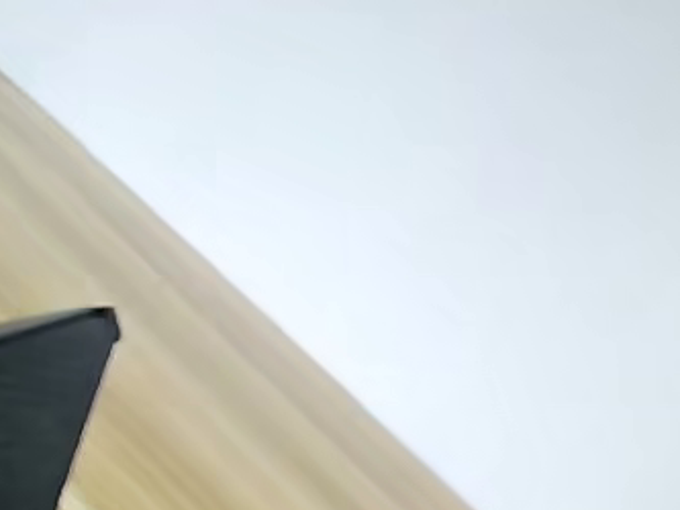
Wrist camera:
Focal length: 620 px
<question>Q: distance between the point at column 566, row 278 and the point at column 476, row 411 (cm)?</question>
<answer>15.0 cm.</answer>
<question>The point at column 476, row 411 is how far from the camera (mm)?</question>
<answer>581 mm.</answer>
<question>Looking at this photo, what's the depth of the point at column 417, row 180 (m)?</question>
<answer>0.591 m.</answer>
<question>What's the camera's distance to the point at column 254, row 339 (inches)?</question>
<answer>24.1 in.</answer>
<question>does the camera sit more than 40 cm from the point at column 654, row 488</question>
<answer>Yes.</answer>
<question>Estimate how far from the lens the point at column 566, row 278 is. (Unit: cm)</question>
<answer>56.0 cm.</answer>
